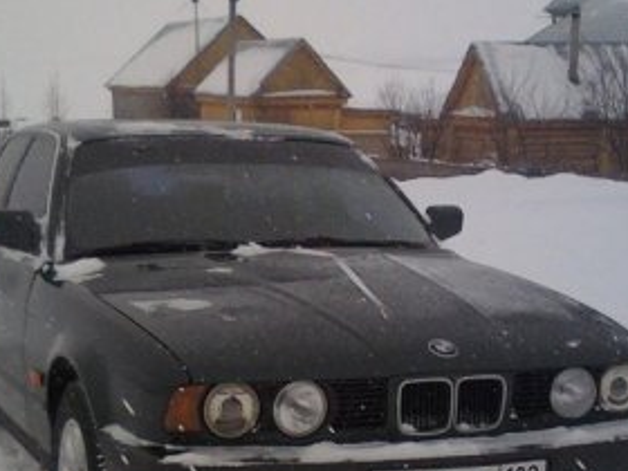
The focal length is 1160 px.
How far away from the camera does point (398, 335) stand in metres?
3.44

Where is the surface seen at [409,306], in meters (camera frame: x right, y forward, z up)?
(0.30, 3.68, -0.22)

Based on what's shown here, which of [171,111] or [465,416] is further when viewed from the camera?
[171,111]

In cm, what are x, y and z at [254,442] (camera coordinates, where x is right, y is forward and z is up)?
(-17, 322, -58)

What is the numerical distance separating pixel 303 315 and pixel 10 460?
213 centimetres

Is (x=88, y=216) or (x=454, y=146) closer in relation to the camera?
(x=88, y=216)

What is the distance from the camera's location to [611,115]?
131 ft

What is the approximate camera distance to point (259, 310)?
3.53m

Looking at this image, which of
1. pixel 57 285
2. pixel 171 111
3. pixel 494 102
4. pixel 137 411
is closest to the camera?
pixel 137 411

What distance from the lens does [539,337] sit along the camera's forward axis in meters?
3.61

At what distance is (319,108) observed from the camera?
165 ft

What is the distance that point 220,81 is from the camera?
5312 cm

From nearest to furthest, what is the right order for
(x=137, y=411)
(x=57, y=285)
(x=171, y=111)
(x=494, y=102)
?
(x=137, y=411) < (x=57, y=285) < (x=494, y=102) < (x=171, y=111)

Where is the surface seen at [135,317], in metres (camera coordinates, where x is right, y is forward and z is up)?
(-0.54, 3.47, -0.25)

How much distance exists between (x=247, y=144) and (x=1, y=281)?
116cm

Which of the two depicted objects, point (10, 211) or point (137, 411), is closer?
point (137, 411)

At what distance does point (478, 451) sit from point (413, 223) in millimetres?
1770

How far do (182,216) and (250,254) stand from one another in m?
0.35

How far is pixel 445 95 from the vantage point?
4834cm

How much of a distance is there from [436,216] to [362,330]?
1.76 meters

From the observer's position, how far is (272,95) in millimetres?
49671

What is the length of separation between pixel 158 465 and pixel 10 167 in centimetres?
270

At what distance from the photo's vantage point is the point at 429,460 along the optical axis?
327 centimetres
